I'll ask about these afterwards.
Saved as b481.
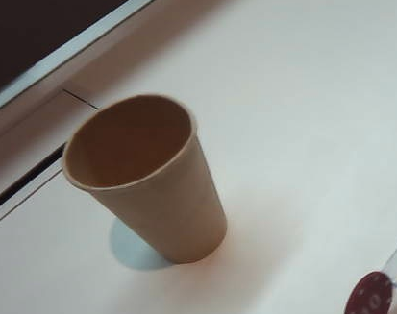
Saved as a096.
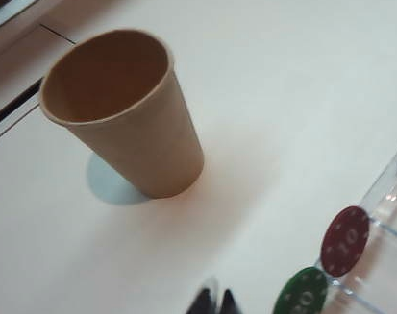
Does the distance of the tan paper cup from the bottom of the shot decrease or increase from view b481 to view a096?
Increase
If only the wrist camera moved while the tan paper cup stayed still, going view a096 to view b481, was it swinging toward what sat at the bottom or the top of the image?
The top
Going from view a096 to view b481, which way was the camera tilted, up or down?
Up
